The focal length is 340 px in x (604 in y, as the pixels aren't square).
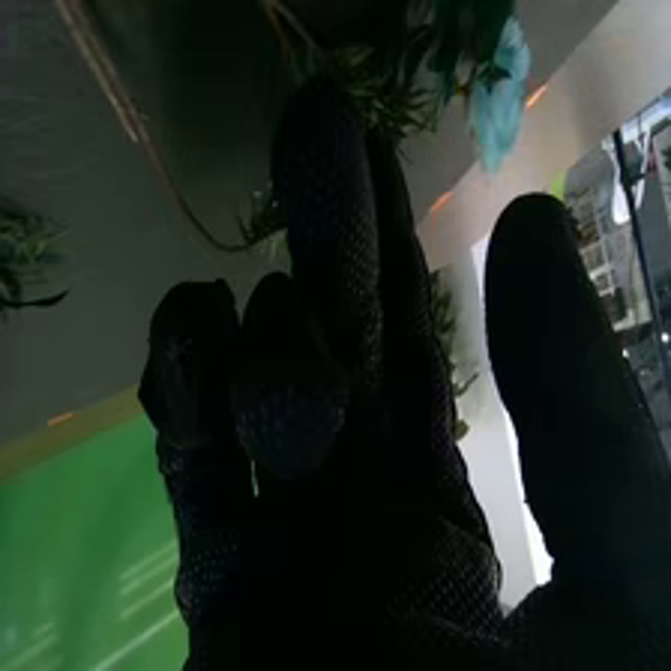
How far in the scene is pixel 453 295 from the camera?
2.91 m

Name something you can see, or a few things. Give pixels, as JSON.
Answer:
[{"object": "light blue flower", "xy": [498, 97]}]

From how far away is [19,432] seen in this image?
25.4cm

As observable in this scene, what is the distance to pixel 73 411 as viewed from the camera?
27.0cm
